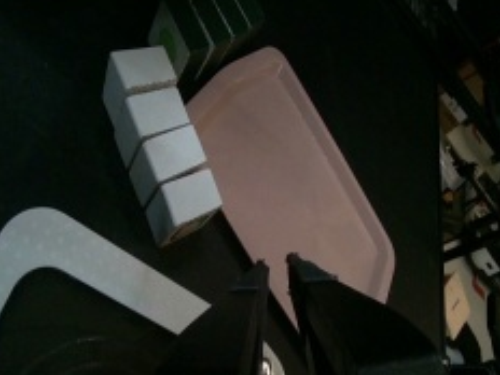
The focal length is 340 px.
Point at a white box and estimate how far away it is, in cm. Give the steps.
Pixel: (171, 156)
Opposite edges: (131, 182), (196, 136)
Size in the image = √((196 − 131)² + (182 − 136)²) = 80 px
Physical size ≈ 4.6 cm
Distance = focal length × physical size ÷ size in the image = 340 × 4.6 ÷ 80 = 19.5 cm
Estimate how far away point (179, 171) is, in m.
0.198
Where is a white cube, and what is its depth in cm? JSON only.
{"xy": [147, 70], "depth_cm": 20.3}
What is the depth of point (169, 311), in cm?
18.1
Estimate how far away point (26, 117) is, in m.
0.190
